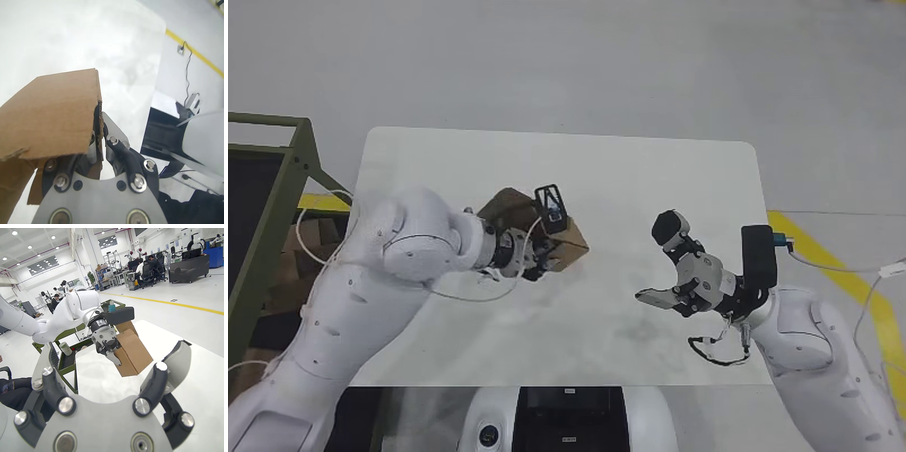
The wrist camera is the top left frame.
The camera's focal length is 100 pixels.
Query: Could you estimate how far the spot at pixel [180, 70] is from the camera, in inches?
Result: 52.2 in.
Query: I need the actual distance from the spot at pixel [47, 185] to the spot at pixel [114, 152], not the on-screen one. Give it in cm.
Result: 5.1 cm.
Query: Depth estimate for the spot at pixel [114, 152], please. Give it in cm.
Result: 8.3 cm.
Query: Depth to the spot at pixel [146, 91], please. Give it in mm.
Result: 388 mm.
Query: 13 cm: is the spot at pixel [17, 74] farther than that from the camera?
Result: Yes.
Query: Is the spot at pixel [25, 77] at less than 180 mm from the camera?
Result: No.
